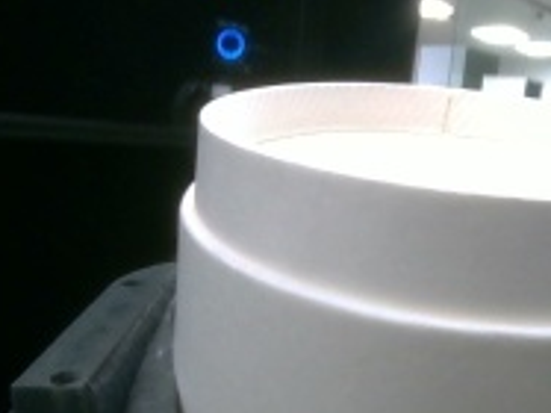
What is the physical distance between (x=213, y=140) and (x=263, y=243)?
0.040ft

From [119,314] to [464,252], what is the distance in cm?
4.9

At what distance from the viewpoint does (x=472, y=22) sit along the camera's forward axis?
13.573ft

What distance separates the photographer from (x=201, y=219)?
66mm

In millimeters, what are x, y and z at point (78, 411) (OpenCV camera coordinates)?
(-20, 21, 66)

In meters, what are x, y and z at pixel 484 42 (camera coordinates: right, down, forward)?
(1.381, -1.073, 4.165)

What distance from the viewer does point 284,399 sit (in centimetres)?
5.7

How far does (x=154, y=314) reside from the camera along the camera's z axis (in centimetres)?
8.5

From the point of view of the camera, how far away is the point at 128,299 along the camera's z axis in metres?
0.087

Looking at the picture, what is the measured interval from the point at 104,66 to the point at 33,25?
4.87 inches

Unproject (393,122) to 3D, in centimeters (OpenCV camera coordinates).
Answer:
(1.8, -1.2, 9.5)

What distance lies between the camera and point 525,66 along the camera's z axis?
4.199m

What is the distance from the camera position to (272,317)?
0.057m

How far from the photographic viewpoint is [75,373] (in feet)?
0.226

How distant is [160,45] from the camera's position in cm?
119.1

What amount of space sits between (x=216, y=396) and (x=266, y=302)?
0.013 metres

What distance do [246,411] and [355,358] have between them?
14mm
